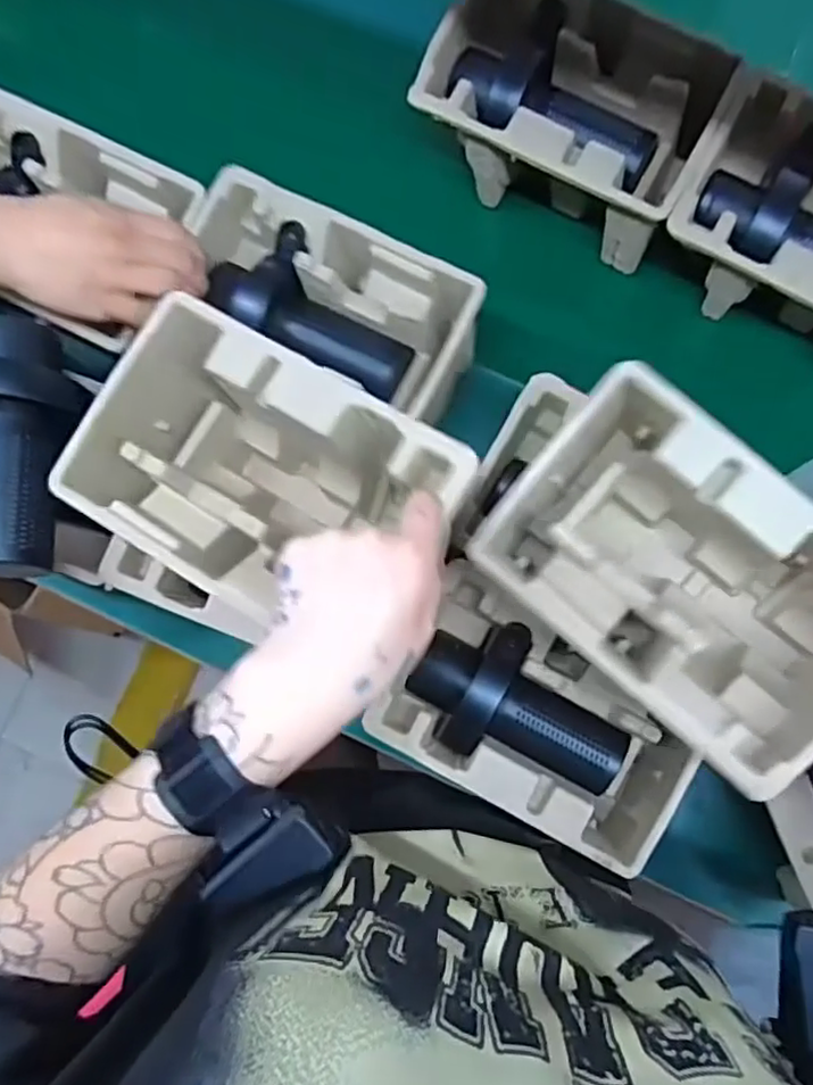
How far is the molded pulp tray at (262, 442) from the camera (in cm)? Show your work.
Edges: (148, 321), (457, 513)
Real size ≈ 23.4 cm
Size in the image = √((457 - 148)² + (513 - 321)²) = 364 px
Focal length ≈ 710 px
Distance from the camera = focal length × real size / size in the image = 710 × 23.4 / 364 = 45.6 cm
